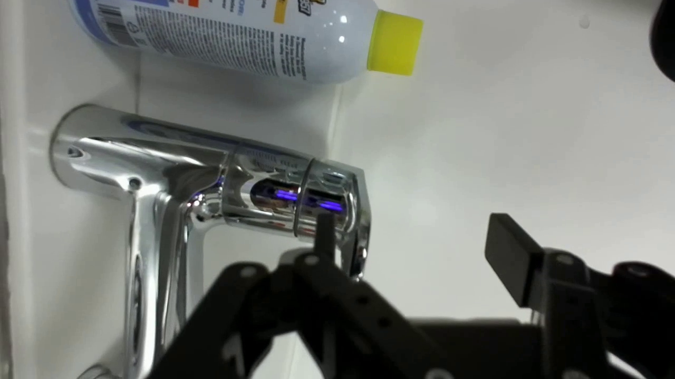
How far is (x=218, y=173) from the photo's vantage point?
0.229 meters

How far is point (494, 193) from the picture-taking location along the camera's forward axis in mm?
297

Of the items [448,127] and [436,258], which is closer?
[448,127]

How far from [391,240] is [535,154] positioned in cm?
12.6

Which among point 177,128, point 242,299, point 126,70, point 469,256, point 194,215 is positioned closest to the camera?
point 242,299

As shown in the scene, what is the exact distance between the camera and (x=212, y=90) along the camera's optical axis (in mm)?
292

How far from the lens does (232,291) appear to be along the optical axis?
0.104m

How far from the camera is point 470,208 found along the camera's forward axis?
30.3cm

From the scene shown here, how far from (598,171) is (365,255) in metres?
0.189

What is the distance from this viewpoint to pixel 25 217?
0.229m

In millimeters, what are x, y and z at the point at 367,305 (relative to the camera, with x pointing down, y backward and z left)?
(28, -92, -6)

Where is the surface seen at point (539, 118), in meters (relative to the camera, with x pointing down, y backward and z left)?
(-0.052, -0.279, -0.143)

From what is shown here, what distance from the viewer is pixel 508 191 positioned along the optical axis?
295 mm

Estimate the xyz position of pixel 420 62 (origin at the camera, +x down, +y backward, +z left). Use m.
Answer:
(-0.092, -0.279, -0.057)

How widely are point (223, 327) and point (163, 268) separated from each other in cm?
14.0

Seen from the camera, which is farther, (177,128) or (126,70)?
(126,70)

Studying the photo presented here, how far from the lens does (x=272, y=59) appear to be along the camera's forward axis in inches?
8.62

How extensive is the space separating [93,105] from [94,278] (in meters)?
0.130

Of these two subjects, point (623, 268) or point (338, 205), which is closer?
point (623, 268)

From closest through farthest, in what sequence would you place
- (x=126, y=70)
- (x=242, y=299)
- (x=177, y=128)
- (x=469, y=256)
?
(x=242, y=299), (x=177, y=128), (x=126, y=70), (x=469, y=256)

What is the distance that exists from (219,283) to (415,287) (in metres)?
0.245

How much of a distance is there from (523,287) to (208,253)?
253 mm

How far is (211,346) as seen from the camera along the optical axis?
0.086 metres
